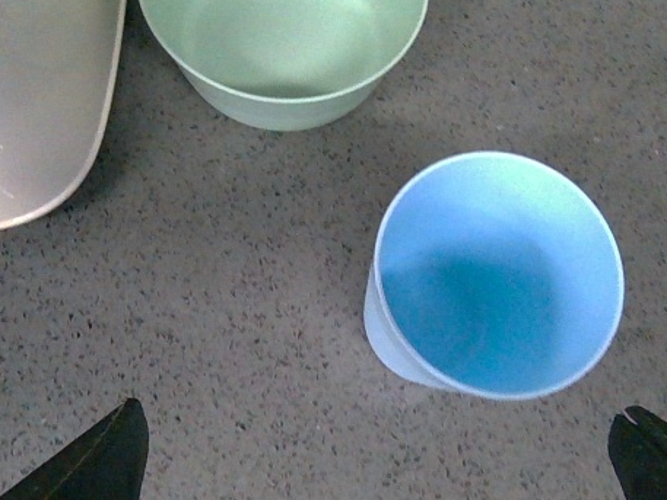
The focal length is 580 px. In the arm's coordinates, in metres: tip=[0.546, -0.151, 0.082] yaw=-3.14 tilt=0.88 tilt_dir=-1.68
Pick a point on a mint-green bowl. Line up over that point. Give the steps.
Mint-green bowl: at (285, 31)
Spot straight below the gripper: (287, 473)
Error right in the image: about -0.012 m
Error up in the image: about 0.200 m
Image right, in the arm's axes = (cos(yaw), sin(yaw)) = (cos(-3.14), sin(-3.14)) = (-1.000, -0.002)
Image up, in the arm's axes = (-sin(yaw), cos(yaw)) = (0.002, -1.000)
Move = error right * image right + error up * image up = -0.012 * (-1.000, -0.002) + 0.200 * (0.002, -1.000) = (0.012, -0.200) m
Goal = tip + move = (0.546, -0.151) + (0.012, -0.200) = (0.558, -0.351) m
Length of the move = sqrt(0.012^2 + (-0.200)^2) = 0.200 m
Lined up to begin with (within 0.02 m)? 0.200 >= 0.02, so no
